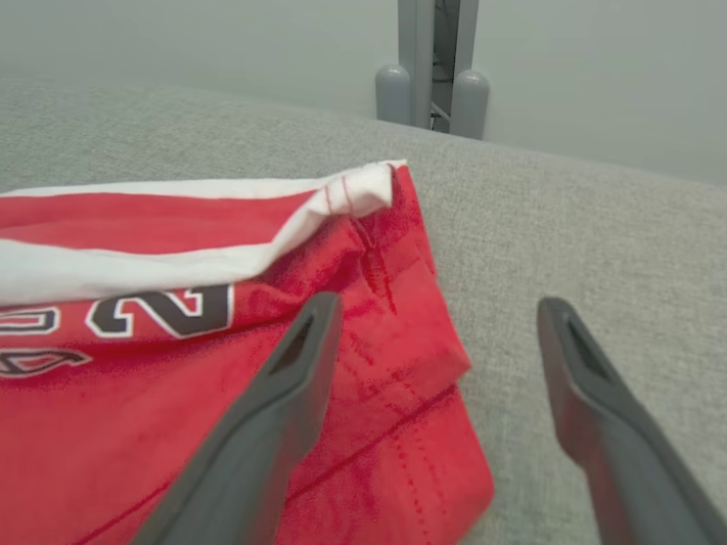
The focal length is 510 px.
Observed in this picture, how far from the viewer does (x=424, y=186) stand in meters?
0.206

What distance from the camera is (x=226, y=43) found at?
0.593 m

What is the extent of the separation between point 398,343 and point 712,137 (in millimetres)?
524

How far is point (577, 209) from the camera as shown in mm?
194

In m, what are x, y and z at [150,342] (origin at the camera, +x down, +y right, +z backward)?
(0.017, -0.051, -0.130)

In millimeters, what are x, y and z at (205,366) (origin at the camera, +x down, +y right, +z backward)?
(24, -39, -131)

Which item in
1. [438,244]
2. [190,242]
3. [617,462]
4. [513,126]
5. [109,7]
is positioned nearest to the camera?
[617,462]

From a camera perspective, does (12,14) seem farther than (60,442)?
Yes

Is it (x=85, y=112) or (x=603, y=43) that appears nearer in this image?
(x=85, y=112)

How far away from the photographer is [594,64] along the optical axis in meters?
0.475

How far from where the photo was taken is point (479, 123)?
0.556 m

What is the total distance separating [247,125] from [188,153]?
0.035 m

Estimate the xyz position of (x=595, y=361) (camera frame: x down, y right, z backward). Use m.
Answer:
(0.016, 0.041, -0.083)

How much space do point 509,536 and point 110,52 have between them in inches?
28.39

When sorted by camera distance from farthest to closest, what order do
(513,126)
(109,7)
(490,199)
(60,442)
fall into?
(109,7)
(513,126)
(490,199)
(60,442)

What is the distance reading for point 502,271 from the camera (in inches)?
6.50

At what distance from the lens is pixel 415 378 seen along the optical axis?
0.395 feet

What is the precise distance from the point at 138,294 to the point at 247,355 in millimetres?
31

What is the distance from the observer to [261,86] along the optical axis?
0.614 meters

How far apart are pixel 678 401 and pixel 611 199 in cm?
10.3

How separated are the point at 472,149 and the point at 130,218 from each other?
0.474 feet

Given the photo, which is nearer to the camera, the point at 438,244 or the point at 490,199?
the point at 438,244

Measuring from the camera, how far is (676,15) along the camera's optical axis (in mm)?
416
